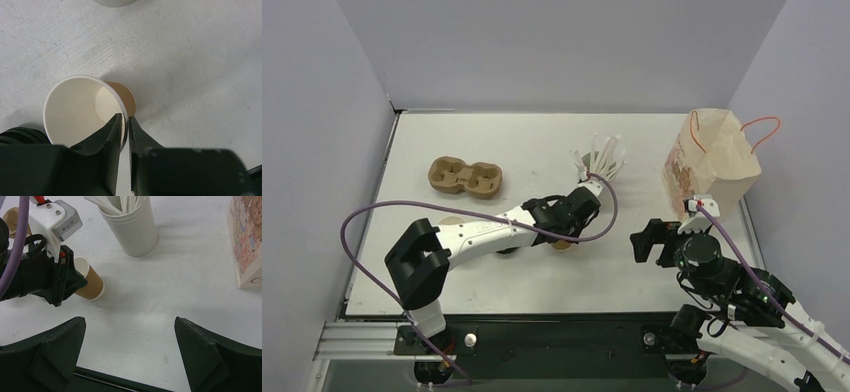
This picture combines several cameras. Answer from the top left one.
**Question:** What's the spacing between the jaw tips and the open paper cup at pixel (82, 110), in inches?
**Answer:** Distance from the claw tips to the open paper cup at pixel (82, 110) is estimated at 3.3 inches.

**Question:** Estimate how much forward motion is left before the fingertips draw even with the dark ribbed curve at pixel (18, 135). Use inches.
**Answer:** Along the gripper's pointing direction, the dark ribbed curve at pixel (18, 135) lies ahead of the fingertips by 0.7 inches.

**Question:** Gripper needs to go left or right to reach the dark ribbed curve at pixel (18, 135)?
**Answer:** Relative to the gripper, the dark ribbed curve at pixel (18, 135) is on the left.

